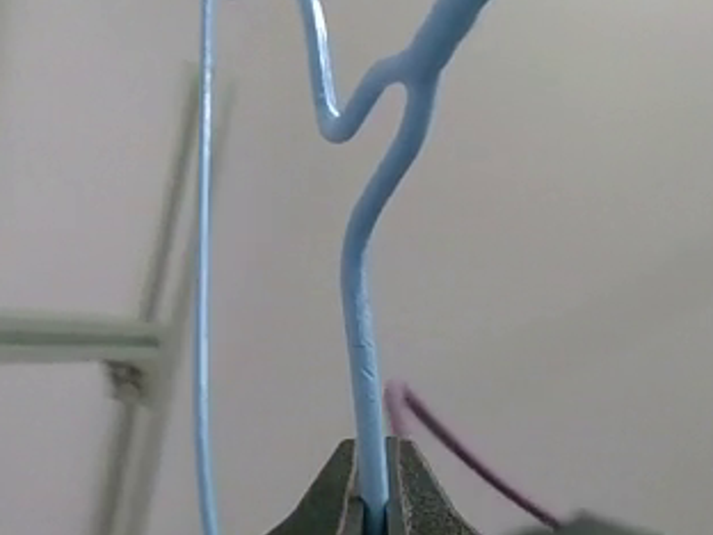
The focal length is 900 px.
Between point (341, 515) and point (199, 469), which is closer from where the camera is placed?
point (341, 515)

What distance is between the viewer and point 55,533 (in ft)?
2.853

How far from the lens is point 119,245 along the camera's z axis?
0.875 meters

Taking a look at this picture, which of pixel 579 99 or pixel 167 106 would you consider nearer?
pixel 579 99

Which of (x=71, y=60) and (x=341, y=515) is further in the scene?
(x=71, y=60)

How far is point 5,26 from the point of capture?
921mm

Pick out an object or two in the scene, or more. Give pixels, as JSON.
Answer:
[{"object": "thin blue hanger", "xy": [364, 344]}]

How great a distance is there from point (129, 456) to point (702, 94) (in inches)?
22.93

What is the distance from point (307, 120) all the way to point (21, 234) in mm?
305

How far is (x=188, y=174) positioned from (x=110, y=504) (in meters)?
0.286

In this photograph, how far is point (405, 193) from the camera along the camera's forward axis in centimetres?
82.8

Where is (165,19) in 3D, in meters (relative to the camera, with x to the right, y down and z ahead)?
(-0.181, -0.235, 0.888)

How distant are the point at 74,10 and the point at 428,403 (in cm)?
51.5

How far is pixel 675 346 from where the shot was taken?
30.19 inches

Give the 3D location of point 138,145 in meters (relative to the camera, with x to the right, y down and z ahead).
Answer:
(-0.208, -0.115, 0.881)

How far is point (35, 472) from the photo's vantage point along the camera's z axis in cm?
88.1

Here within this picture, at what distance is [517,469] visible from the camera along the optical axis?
778 millimetres

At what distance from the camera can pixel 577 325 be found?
78.5 cm
